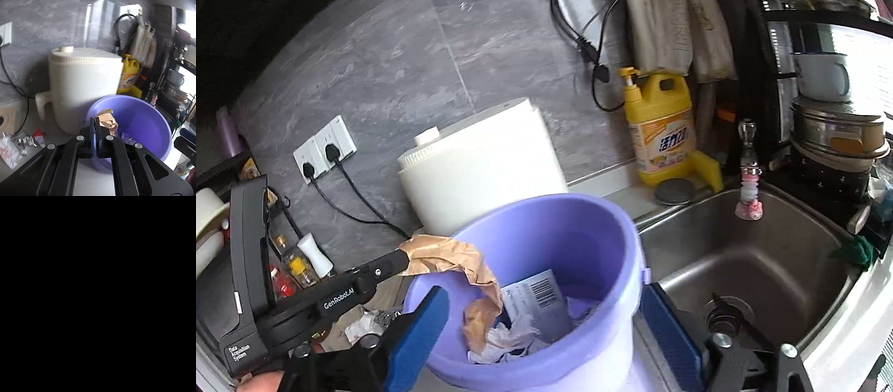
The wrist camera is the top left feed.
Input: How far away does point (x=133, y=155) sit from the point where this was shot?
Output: Point (x=133, y=155) appears at a camera distance of 2.5in.
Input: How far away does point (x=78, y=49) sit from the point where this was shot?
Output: Point (x=78, y=49) appears at a camera distance of 10.7in.
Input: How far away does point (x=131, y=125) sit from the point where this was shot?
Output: Point (x=131, y=125) appears at a camera distance of 10.8in.
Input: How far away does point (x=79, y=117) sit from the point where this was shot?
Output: Point (x=79, y=117) appears at a camera distance of 9.5in.
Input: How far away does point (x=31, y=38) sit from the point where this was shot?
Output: Point (x=31, y=38) appears at a camera distance of 8.6in.
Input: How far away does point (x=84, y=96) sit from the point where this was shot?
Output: Point (x=84, y=96) appears at a camera distance of 8.2in.
